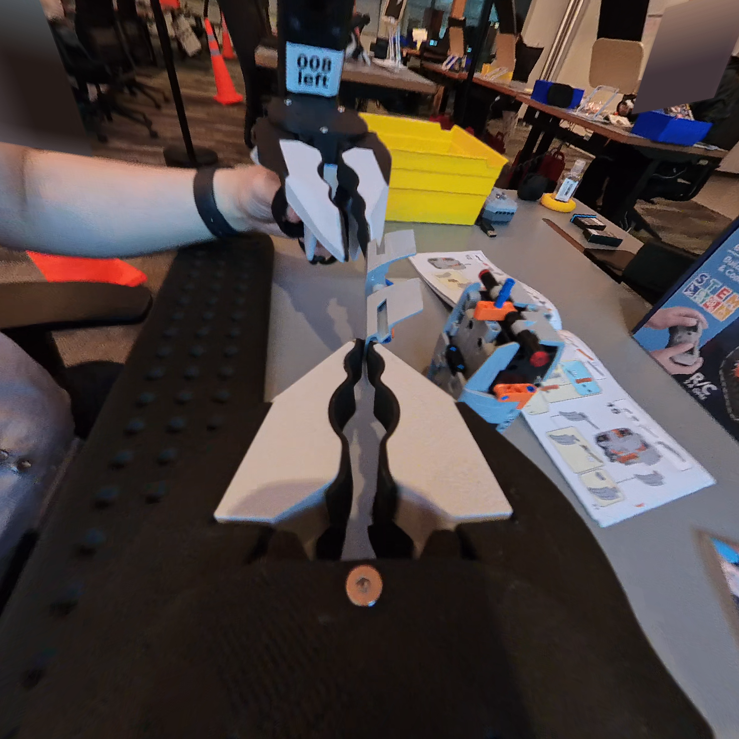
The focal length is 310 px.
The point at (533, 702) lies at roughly 1.5 inches from the camera.
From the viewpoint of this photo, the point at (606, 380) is 12.1 inches away.
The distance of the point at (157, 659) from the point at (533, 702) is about 2.0 inches.
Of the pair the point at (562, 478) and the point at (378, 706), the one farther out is the point at (562, 478).
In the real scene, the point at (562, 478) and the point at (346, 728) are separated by 9.8 inches, point to point.
